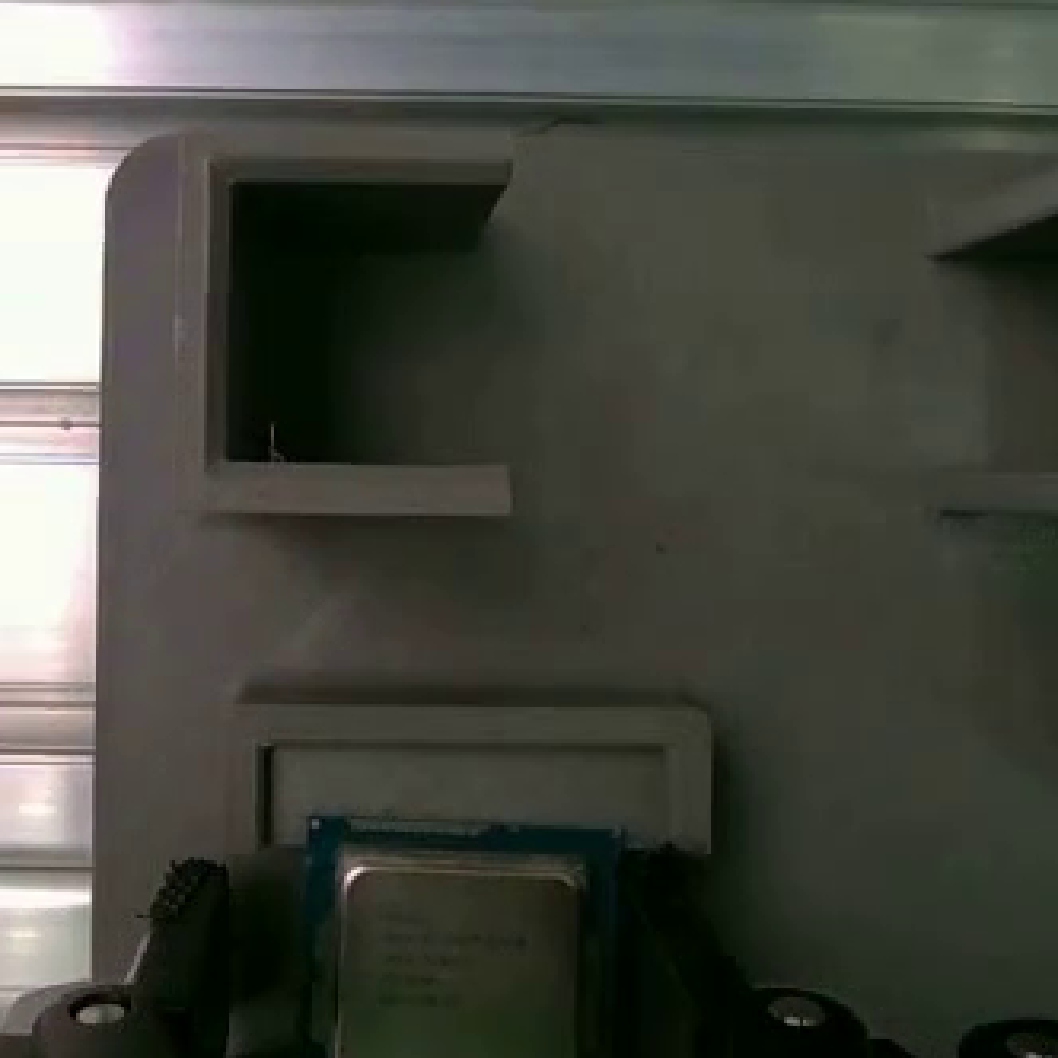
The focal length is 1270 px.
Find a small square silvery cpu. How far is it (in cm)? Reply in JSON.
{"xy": [460, 938], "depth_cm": 14.7}
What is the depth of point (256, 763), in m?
0.151
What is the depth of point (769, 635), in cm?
16.3
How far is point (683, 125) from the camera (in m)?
0.173
